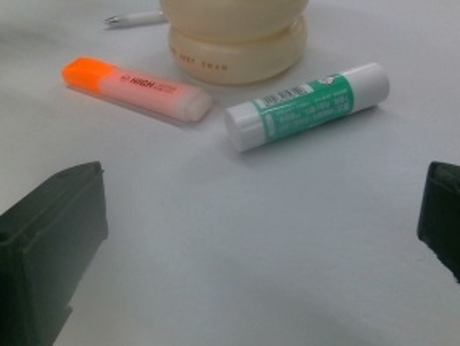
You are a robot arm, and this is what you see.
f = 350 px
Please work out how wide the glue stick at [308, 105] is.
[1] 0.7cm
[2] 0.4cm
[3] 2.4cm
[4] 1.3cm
3
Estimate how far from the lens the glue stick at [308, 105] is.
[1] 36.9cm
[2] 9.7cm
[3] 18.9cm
3
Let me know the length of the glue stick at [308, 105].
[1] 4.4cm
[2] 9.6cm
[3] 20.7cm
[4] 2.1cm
2
